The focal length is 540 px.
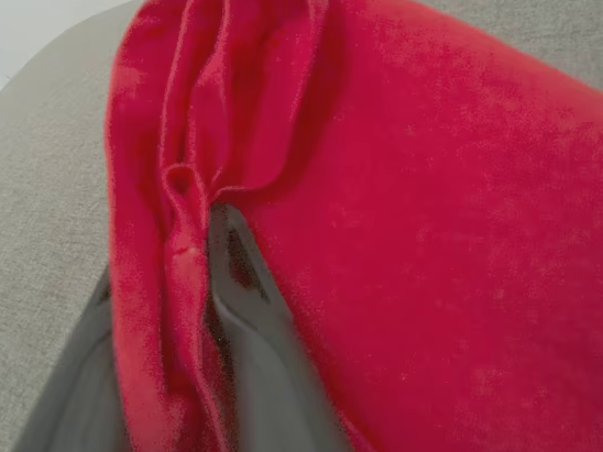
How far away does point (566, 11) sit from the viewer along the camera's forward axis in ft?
0.692

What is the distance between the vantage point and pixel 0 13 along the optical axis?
80.5 centimetres

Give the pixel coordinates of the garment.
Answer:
(491, 266)

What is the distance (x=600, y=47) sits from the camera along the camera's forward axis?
7.53 inches

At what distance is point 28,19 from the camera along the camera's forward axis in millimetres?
794

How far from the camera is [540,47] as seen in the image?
0.204m
